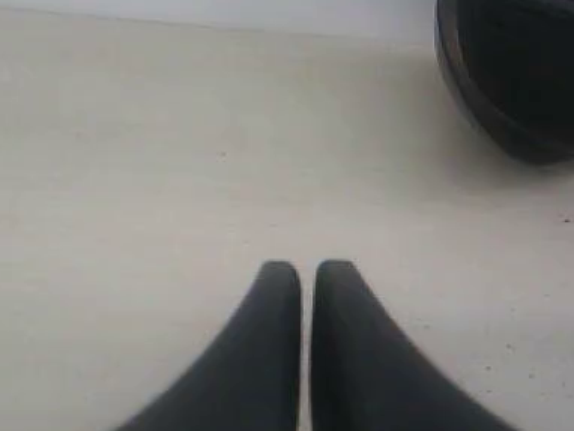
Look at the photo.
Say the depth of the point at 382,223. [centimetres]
45
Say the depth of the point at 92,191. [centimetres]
45
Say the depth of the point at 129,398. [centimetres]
33
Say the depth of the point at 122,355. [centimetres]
35
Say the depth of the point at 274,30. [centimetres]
68
